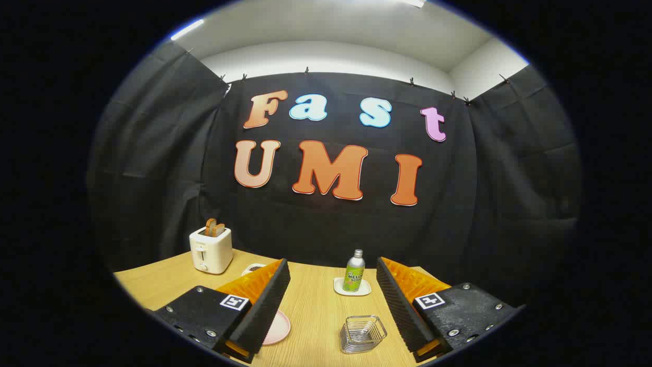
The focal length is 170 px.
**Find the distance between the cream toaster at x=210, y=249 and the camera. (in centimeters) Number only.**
44.6

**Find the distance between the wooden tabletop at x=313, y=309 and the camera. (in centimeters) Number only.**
37.9

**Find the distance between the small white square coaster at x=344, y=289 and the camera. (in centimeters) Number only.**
50.6

